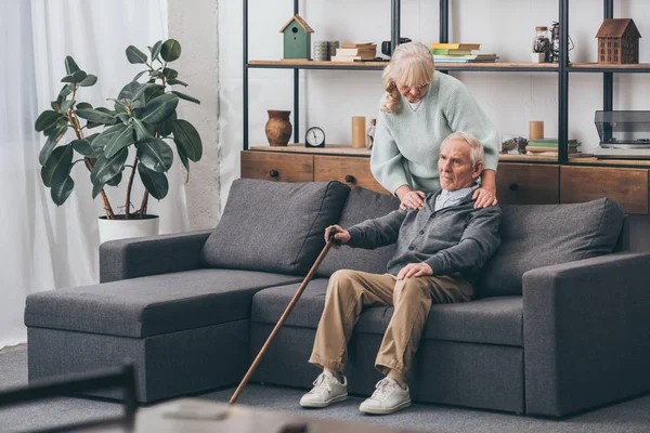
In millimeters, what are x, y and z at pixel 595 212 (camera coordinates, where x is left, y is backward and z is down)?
(-995, -5518, -14)

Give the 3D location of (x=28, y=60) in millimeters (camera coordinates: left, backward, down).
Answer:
(1388, -7020, -733)

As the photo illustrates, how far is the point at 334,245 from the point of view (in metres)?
5.55

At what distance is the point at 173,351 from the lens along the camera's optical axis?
5.44m

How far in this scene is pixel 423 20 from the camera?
284 inches

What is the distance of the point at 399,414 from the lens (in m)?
5.18

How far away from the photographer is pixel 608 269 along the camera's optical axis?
17.0ft

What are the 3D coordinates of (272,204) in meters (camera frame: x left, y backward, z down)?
(0.23, -6.54, -0.05)

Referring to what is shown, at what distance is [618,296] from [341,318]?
3.19 feet

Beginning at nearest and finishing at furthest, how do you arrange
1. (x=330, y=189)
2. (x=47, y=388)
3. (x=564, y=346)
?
(x=47, y=388) < (x=564, y=346) < (x=330, y=189)

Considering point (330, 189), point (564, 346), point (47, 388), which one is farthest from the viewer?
point (330, 189)

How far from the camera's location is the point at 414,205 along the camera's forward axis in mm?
5737

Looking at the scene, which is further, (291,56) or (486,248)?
(291,56)

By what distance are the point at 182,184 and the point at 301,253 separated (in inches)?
75.6

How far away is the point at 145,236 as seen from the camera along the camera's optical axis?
22.1 ft

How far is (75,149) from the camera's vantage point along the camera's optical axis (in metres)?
6.85

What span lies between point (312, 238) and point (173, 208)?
1.86 meters

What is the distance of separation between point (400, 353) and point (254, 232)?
151cm

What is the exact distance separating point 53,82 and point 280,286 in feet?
6.28

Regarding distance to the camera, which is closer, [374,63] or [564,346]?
[564,346]

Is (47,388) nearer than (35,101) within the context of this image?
Yes

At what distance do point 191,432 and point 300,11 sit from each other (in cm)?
582

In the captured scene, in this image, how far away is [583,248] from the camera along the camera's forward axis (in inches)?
214
